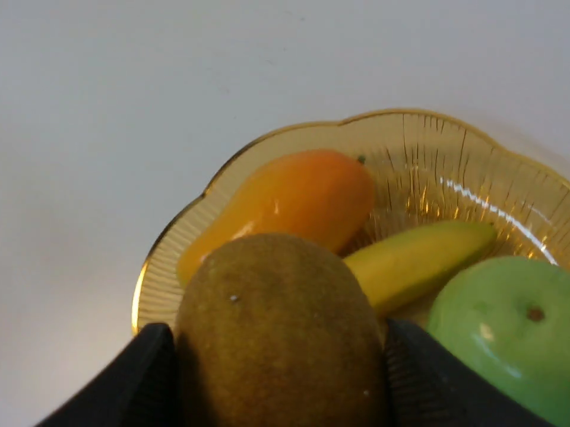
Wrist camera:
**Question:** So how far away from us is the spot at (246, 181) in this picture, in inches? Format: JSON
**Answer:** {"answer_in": 13.5}

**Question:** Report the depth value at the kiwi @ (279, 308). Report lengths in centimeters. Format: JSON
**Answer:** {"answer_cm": 10.9}

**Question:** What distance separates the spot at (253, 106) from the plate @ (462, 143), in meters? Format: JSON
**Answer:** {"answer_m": 0.168}

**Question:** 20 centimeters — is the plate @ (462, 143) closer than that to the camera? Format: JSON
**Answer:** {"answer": false}

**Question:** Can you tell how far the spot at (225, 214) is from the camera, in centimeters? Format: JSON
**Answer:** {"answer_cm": 33.1}

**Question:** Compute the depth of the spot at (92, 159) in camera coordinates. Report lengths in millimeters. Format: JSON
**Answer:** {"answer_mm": 435}

